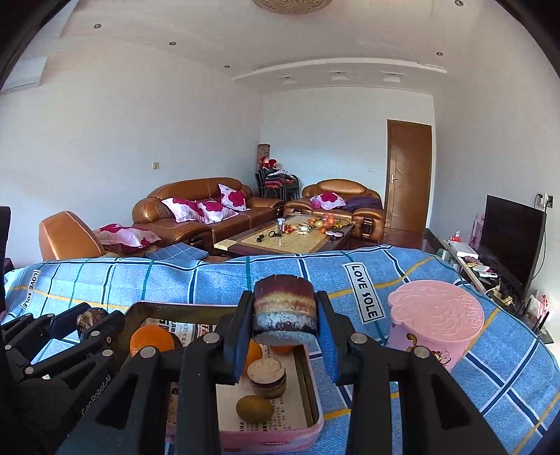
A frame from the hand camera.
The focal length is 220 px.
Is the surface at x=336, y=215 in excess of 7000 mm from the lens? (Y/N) N.
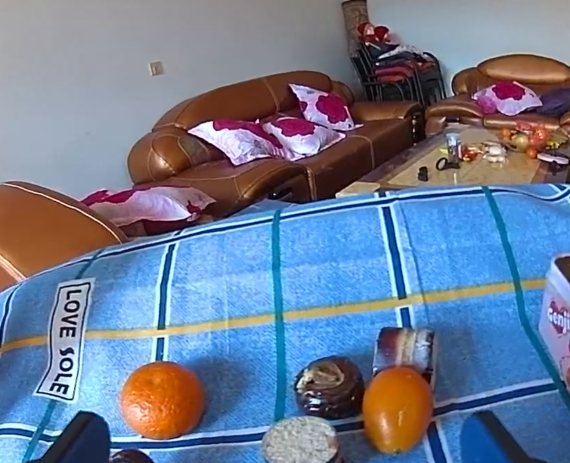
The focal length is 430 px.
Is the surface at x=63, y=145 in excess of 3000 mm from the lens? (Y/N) N.
